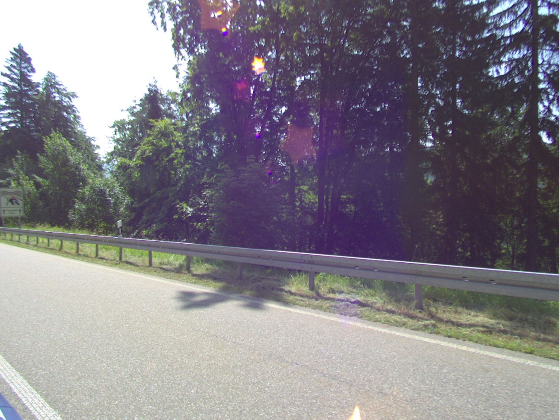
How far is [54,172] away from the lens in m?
41.6

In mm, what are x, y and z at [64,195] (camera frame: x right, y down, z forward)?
(-24573, -1663, 41997)

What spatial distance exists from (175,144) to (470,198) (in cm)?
1987

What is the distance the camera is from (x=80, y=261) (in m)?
12.4

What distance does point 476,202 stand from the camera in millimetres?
22096

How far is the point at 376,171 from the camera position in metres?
19.5

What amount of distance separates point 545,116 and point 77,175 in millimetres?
43294

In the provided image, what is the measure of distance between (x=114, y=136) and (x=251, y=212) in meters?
69.2

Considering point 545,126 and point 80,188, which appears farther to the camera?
point 80,188

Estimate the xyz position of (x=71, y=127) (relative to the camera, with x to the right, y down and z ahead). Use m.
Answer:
(-34.84, -13.49, 61.53)

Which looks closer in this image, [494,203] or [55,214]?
[494,203]

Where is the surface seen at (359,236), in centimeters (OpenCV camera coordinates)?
(470, 149, 2160)

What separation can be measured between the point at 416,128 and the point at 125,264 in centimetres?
1653

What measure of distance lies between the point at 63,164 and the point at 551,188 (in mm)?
45443

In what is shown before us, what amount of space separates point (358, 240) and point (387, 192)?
13.1ft

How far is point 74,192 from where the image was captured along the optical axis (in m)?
42.0

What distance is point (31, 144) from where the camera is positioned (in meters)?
54.1

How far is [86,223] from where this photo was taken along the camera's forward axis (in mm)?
34262

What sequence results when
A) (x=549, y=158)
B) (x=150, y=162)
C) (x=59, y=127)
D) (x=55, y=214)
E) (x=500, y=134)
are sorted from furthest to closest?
(x=59, y=127) → (x=55, y=214) → (x=150, y=162) → (x=500, y=134) → (x=549, y=158)

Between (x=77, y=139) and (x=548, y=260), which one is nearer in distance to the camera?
(x=548, y=260)

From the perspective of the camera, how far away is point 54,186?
4176 cm

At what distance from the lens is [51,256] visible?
14.2 meters

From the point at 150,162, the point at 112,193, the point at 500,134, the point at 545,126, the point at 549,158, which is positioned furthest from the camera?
the point at 112,193
